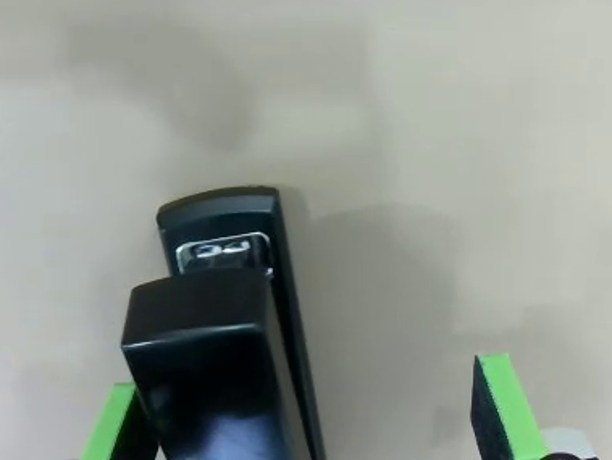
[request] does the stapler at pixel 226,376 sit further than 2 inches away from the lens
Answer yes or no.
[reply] Yes
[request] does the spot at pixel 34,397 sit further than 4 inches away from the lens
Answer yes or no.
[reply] Yes
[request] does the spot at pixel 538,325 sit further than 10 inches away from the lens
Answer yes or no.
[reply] No
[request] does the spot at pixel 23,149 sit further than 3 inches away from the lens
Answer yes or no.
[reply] Yes
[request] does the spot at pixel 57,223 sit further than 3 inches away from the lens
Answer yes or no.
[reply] Yes
